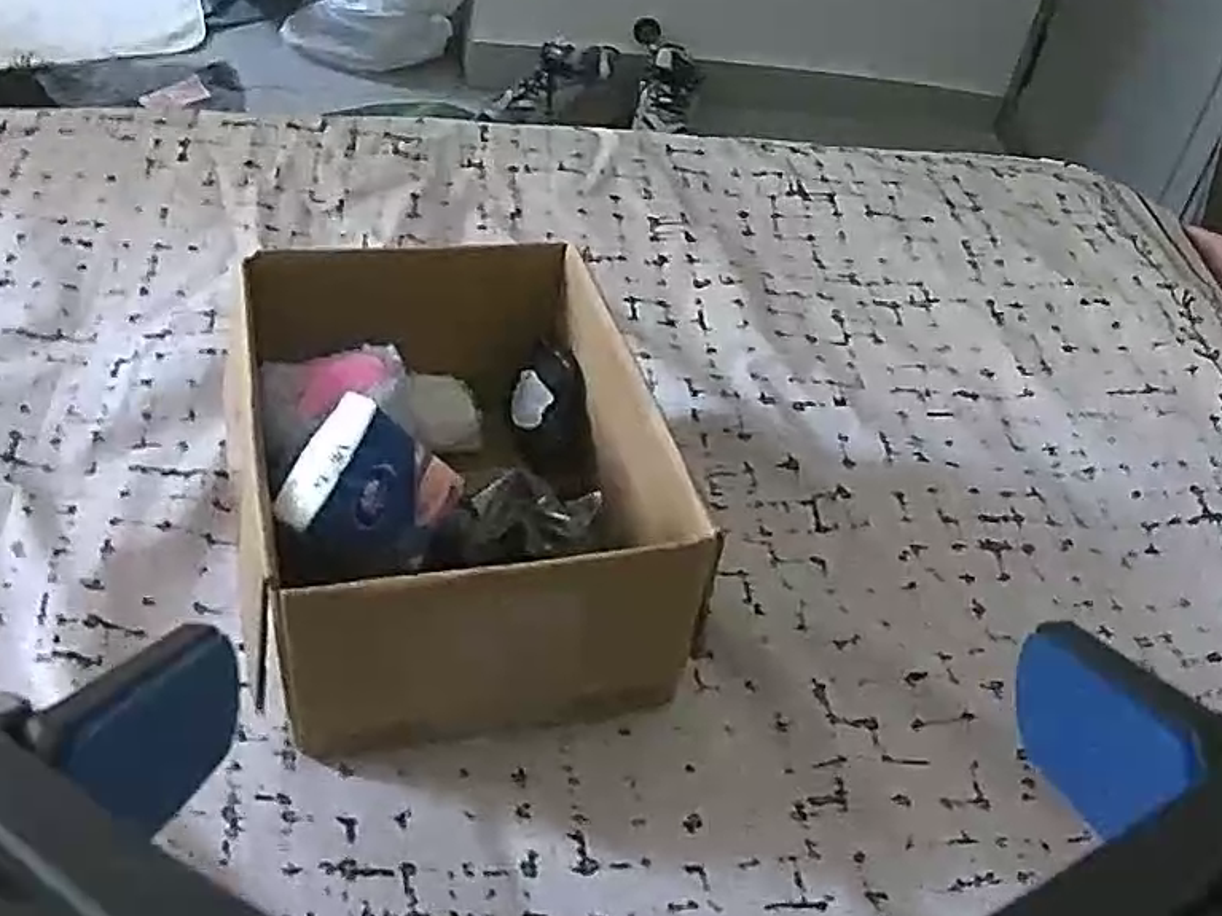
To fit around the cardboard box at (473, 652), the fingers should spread 6.5 inches.
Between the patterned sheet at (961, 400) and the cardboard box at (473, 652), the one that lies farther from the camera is the patterned sheet.
